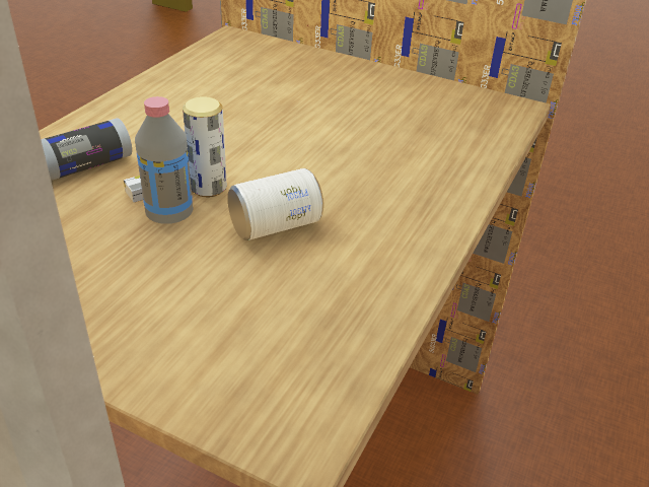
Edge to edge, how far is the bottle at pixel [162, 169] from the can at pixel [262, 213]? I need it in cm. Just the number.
6
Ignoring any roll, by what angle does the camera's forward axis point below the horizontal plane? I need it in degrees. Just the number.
38
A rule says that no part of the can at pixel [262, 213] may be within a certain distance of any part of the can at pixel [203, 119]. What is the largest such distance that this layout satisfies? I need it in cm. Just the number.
6
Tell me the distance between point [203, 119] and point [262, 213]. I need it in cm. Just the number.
15
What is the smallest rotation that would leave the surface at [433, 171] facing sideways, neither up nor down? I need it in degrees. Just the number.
90
